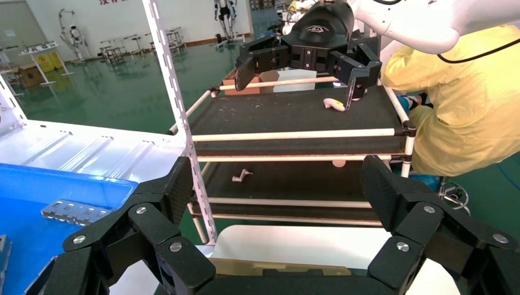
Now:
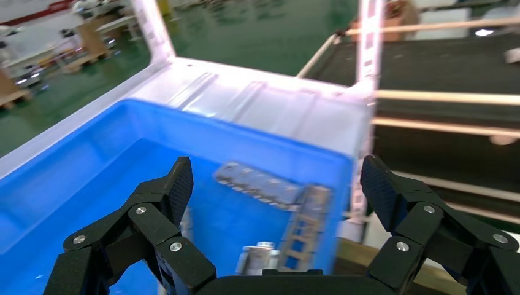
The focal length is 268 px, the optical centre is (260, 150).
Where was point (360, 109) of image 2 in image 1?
[182, 150]
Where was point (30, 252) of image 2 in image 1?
out of view
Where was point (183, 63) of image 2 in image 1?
[36, 124]
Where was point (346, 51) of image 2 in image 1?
[219, 103]
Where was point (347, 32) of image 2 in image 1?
[220, 88]
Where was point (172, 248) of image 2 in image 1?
on the gripper
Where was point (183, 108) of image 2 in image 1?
[27, 163]
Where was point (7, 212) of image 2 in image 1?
out of view
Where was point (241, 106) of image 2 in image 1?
[86, 157]
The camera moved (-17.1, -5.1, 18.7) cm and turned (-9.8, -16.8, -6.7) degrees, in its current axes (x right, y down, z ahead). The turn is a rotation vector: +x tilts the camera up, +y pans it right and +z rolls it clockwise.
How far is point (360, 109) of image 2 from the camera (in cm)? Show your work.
Match in image 1: (182, 150)
Lens distortion: small
Corrected for the turn = (182, 150) rotated by (9.8, 16.8, 6.7) degrees = (265, 100)
Parallax in x = 265 - 360 = -95 px
Pixels from centre = 265 - 260 = 5 px
Depth = (focal length · move right - pixels from centre · move ahead) / parallax = (268 · (-17.1) - 5 · 18.7) / (-95) = (-4582.8 - 93.5) / (-95) = -4676.3 / (-95) = 49.2 cm
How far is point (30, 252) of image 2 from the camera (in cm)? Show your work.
Match in image 1: out of view, so can't triangulate
Estimated depth ≈ 31.8 cm
